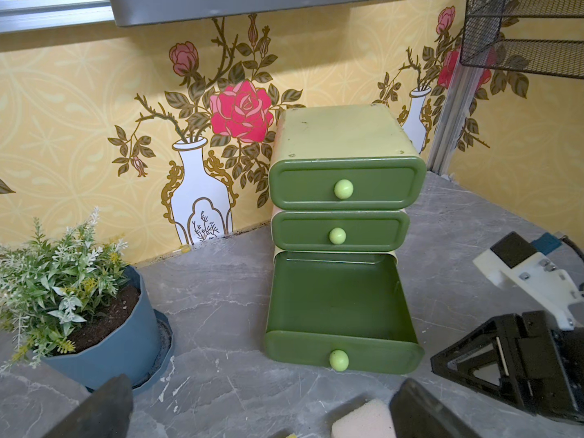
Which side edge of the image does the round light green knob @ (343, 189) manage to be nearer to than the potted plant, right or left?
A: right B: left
A: right
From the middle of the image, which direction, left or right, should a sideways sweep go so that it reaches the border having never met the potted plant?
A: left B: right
B: right
